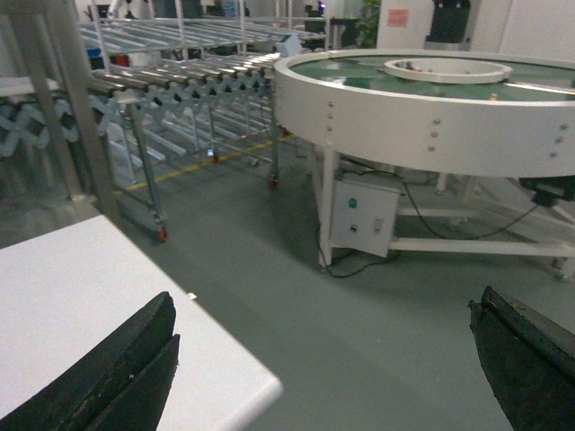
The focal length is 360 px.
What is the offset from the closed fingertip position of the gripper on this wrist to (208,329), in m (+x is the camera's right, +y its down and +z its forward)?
(-0.109, 0.098, 0.317)

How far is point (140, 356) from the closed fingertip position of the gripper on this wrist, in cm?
4.8

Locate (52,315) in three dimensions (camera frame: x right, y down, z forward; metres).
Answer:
(-0.301, 0.113, 0.448)

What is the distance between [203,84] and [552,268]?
195.4cm

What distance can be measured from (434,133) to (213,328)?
1.03 meters

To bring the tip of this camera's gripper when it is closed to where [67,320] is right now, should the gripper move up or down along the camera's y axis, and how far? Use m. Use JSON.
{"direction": "down", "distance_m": 0.095}

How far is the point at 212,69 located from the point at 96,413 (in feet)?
7.14

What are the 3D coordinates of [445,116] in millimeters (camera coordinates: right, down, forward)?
(474, -345, 1151)

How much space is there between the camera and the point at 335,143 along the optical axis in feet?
4.56

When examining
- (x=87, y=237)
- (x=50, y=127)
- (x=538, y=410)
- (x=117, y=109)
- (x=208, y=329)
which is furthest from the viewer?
(x=117, y=109)

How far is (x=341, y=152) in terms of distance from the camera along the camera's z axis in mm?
1385

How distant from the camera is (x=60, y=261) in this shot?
0.54 m

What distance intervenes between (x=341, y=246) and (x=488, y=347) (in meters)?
1.54

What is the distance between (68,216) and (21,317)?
781 millimetres

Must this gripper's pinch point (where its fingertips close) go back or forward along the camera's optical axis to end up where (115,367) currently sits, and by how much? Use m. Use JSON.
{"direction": "back", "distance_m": 0.029}

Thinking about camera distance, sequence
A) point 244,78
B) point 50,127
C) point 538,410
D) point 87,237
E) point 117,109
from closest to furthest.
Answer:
1. point 538,410
2. point 87,237
3. point 50,127
4. point 117,109
5. point 244,78

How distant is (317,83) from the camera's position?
1361 mm

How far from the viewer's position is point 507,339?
8.9 cm

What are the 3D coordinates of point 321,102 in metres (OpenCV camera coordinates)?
(0.095, -0.461, 1.373)

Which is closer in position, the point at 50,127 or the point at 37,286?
the point at 37,286

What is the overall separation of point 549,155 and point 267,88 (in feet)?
5.09

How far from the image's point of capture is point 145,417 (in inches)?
3.31

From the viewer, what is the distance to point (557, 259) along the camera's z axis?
69.37 inches

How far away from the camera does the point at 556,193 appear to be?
1471mm

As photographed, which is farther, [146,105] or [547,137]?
[146,105]

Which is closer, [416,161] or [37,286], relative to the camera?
[37,286]

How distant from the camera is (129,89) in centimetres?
157.3
